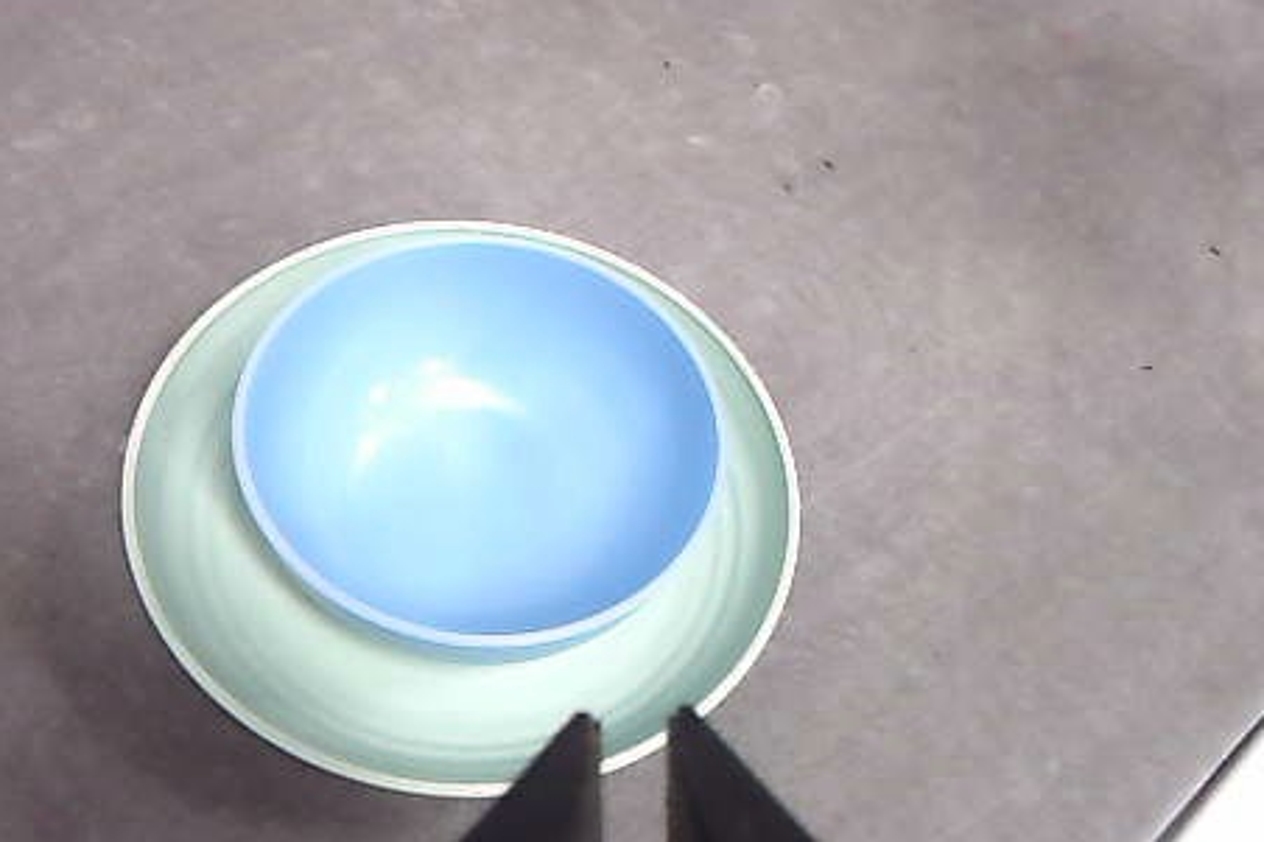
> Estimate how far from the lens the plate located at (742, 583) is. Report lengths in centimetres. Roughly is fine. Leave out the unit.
38
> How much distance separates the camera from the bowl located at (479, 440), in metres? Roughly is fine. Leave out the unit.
0.41
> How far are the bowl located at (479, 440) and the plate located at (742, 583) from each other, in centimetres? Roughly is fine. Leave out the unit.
10
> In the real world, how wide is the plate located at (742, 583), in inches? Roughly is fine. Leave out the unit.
8
